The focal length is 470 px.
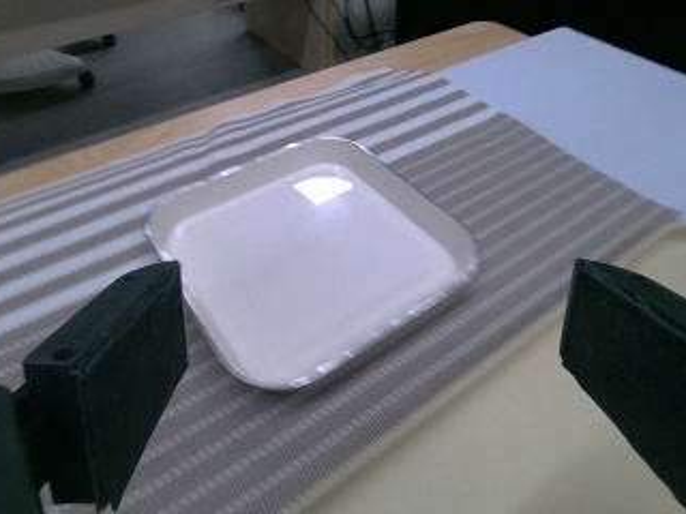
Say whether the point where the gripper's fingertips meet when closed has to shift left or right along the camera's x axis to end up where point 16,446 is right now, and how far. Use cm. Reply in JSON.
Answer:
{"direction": "left", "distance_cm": 4.3}

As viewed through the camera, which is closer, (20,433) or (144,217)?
(20,433)

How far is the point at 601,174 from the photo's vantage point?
33.4 centimetres

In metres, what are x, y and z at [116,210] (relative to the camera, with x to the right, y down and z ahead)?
(-0.146, -0.030, 0.292)

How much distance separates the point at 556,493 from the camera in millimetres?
187

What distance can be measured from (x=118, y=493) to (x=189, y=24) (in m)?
2.270

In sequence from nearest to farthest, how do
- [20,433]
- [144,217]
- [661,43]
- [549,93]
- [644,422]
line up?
1. [20,433]
2. [644,422]
3. [144,217]
4. [549,93]
5. [661,43]

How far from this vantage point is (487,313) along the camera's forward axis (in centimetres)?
24.8

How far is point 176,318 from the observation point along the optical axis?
90mm

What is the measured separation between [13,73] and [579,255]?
1.786 meters

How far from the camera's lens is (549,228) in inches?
11.58

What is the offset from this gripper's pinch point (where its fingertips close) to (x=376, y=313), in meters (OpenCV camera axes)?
(0.011, 0.023, 0.130)

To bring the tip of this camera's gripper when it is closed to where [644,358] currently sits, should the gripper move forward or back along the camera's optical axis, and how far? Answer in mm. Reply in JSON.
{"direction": "back", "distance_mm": 37}

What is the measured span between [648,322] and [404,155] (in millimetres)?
282

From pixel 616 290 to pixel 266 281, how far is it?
0.644 feet

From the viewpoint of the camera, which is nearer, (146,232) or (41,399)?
(41,399)

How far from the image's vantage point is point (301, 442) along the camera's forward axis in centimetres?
19.8

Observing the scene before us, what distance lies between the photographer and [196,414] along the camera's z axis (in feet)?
0.671

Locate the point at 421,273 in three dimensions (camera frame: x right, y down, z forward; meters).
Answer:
(0.044, 0.009, 0.262)

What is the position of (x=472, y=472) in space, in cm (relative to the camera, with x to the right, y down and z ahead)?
(5.3, 8.8, 19.1)

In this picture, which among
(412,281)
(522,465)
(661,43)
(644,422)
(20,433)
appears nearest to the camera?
(20,433)

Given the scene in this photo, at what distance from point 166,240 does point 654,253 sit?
28.7 centimetres

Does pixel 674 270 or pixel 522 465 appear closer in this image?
pixel 522 465

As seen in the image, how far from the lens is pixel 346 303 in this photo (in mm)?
247

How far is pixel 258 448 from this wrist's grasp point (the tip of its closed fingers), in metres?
0.120

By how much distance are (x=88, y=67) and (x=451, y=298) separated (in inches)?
68.61

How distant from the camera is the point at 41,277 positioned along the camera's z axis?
254 millimetres
